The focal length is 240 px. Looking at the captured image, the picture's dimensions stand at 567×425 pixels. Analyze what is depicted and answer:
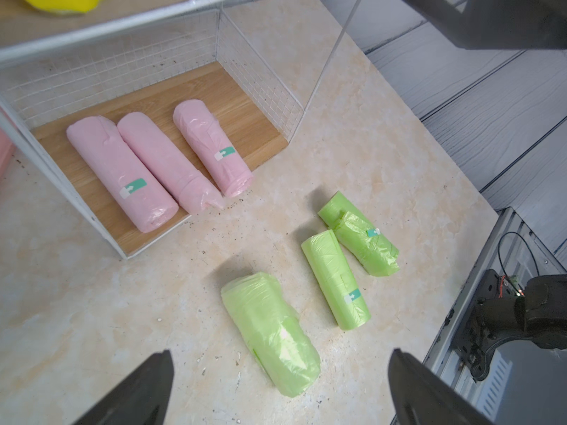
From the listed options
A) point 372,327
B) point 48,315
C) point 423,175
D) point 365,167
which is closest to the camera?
point 48,315

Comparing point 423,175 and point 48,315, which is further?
point 423,175

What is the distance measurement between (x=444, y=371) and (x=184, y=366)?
39.0 centimetres

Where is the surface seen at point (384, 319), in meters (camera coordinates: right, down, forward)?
(0.157, 0.159, 0.373)

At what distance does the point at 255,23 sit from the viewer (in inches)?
20.07

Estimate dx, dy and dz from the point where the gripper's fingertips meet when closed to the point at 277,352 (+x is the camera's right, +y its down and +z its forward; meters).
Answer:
(-0.003, 0.084, 0.154)

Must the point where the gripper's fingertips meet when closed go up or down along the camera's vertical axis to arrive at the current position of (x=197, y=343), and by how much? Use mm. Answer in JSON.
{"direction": "down", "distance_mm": 91}

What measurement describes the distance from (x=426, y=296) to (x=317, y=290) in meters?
0.211

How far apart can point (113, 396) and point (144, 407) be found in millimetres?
11

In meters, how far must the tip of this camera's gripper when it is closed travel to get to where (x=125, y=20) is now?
0.148

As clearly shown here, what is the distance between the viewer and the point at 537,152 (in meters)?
0.539

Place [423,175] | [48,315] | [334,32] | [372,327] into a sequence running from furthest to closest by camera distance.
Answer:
[334,32]
[423,175]
[372,327]
[48,315]

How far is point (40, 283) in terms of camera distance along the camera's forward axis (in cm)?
23.9

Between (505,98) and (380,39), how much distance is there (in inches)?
11.57

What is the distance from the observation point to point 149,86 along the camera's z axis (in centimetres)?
36.1

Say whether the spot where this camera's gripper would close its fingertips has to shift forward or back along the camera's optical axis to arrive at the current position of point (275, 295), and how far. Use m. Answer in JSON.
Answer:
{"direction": "forward", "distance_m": 0.176}

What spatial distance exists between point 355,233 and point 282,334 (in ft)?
0.584

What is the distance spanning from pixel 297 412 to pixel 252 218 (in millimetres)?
240

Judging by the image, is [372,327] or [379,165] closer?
[372,327]

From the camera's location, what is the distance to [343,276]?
327mm

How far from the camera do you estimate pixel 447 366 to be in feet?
1.247

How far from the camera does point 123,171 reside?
25.7 centimetres

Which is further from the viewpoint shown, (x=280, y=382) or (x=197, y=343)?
(x=197, y=343)

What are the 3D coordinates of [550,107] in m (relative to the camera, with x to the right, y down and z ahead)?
(0.517, -0.191, 0.496)

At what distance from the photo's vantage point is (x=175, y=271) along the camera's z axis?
291 mm

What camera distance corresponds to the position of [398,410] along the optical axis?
0.084 meters

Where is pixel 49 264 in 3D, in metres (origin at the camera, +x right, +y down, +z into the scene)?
(-0.257, 0.053, 0.248)
